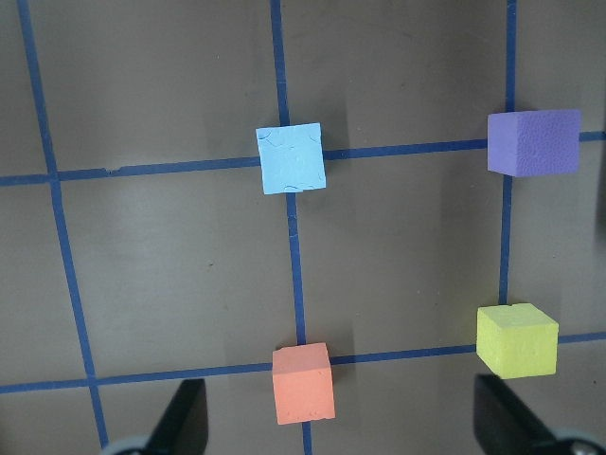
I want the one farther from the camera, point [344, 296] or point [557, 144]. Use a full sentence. Checking point [344, 296] against point [557, 144], the farther from the camera turns out to be point [344, 296].
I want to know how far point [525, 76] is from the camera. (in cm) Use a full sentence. Point [525, 76] has a depth from the camera of 45.7 cm.
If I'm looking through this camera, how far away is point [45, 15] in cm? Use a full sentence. From the viewpoint of this photo, point [45, 15] is 42.4 cm away.
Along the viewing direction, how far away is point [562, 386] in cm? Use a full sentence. Relative to the camera, point [562, 386] sits at a depth of 54.1 cm.
